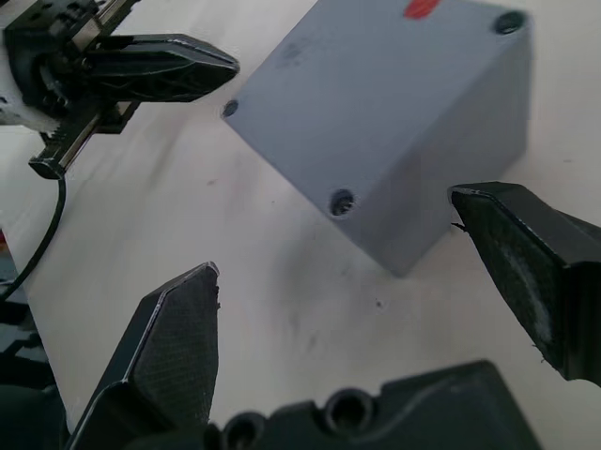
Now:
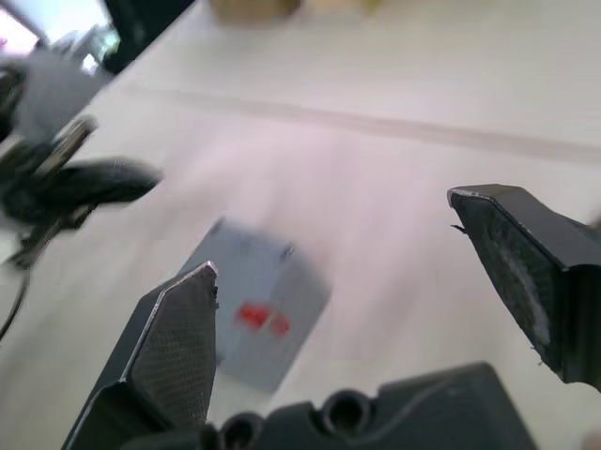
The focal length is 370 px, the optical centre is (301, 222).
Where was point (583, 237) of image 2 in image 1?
on the gripper
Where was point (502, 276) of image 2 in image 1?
on the gripper
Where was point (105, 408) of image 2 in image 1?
on the gripper
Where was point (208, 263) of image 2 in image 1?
on the gripper
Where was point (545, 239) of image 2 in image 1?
on the gripper
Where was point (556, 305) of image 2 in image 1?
on the gripper
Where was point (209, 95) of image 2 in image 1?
out of view
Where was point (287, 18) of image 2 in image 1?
out of view
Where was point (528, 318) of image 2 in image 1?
on the gripper
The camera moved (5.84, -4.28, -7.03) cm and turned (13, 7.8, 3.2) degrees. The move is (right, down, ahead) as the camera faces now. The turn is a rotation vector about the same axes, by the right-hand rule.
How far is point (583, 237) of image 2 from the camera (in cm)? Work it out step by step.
In image 1: it moves with the camera, so can't triangulate
Depth ≈ 6.4 cm
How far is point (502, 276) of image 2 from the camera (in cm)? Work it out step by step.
In image 1: it moves with the camera, so can't triangulate
Depth ≈ 8.3 cm
